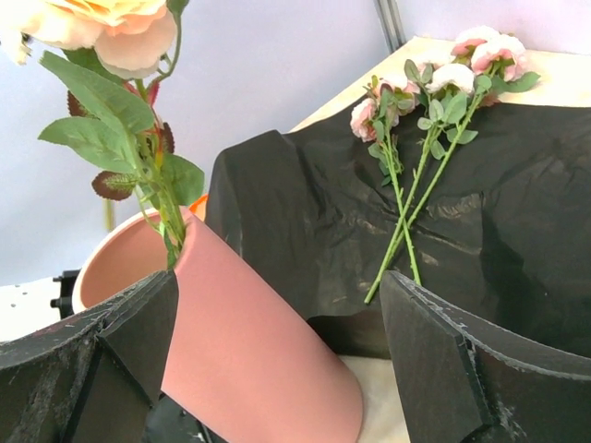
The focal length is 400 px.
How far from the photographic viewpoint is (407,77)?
0.666 m

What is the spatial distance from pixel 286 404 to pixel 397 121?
51.6cm

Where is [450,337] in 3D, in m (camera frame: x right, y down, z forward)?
(0.034, 0.026, 0.088)

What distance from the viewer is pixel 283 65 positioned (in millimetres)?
816

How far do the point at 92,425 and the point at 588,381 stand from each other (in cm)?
8.9

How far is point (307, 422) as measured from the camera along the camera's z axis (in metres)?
0.310

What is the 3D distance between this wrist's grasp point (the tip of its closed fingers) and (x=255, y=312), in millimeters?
117

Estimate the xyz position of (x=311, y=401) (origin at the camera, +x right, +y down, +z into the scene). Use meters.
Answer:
(0.012, 0.140, 0.309)

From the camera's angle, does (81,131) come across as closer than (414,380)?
No

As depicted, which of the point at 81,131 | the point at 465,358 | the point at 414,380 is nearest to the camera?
the point at 465,358

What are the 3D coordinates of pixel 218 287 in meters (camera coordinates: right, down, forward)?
(-0.045, 0.038, 0.229)

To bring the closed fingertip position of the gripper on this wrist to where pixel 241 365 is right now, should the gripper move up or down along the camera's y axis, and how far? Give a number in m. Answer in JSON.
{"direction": "down", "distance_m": 0.070}

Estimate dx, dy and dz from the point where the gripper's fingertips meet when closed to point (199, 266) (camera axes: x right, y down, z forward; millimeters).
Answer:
(-45, 3, 70)

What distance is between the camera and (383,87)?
2.226ft

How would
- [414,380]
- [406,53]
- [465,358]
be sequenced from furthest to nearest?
[406,53]
[414,380]
[465,358]

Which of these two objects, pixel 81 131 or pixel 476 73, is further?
pixel 476 73

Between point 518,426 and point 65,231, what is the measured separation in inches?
32.76

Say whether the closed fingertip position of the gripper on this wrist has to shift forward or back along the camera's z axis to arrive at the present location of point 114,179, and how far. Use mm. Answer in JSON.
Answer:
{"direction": "forward", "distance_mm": 45}

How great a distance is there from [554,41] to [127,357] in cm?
76.8

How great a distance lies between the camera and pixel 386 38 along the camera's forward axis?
90.7 cm

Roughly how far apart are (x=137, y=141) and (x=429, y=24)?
0.816 meters

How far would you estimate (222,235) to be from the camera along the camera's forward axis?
58.0 cm

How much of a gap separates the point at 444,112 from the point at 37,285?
0.594 meters

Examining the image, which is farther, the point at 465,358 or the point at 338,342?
the point at 338,342

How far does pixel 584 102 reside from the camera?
0.543 metres

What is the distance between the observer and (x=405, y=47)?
33.68 inches

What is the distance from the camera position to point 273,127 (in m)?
0.869
